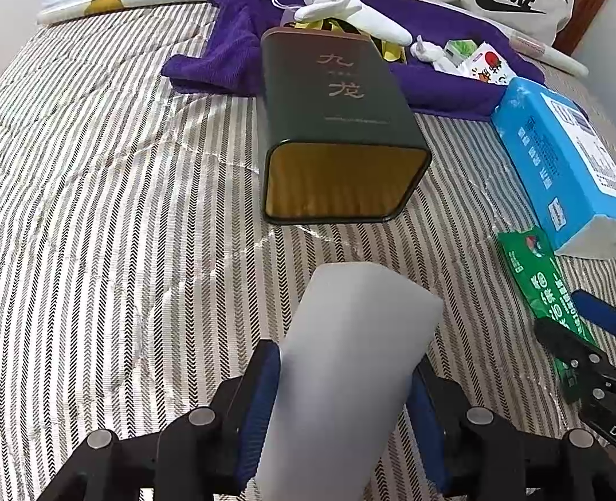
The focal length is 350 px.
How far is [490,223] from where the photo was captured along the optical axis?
0.728ft

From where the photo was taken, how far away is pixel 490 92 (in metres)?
0.26

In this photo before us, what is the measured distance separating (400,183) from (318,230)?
0.172ft

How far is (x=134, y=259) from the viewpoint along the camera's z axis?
0.566 feet

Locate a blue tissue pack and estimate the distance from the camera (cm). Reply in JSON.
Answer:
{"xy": [566, 171], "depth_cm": 19.5}

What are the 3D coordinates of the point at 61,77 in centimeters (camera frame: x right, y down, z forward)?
(-24.1, -16.5, 24.6)

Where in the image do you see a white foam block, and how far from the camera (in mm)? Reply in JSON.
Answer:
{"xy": [349, 378], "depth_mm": 94}

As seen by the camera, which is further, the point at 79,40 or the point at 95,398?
the point at 79,40

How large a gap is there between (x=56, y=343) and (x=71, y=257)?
0.162ft

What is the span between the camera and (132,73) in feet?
0.84

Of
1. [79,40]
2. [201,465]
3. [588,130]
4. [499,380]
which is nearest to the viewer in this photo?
[201,465]

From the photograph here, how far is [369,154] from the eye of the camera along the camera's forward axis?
0.16 m

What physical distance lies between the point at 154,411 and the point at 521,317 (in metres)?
0.21

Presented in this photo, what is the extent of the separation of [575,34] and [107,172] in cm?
92.6

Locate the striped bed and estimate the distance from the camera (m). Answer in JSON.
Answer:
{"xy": [85, 205], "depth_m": 0.183}

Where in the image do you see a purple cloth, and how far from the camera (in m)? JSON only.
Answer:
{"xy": [430, 73], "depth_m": 0.246}

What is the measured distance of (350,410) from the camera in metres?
0.10

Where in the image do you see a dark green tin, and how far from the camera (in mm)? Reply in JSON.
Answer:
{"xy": [337, 130], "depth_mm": 149}

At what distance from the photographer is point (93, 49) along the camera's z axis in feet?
0.89

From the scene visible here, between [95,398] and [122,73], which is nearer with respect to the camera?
[95,398]

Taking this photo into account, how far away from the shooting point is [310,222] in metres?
0.20

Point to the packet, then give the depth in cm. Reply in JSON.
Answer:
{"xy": [538, 275], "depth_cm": 20.1}

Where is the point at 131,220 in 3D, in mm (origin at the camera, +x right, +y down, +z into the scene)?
(-101, -17, 183)
